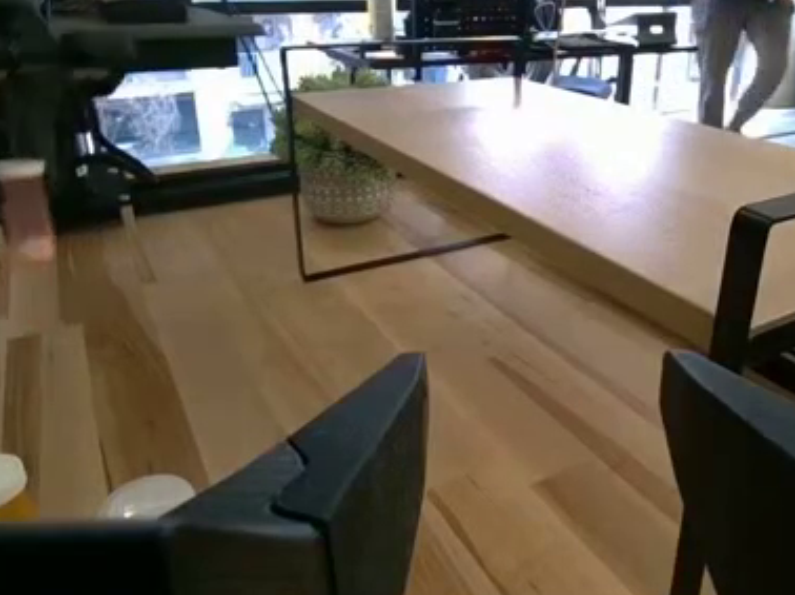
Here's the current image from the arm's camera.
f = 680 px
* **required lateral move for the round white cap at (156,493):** left
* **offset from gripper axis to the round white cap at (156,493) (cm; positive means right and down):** (-13.2, 11.0)
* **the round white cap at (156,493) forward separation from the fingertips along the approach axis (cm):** 10.5
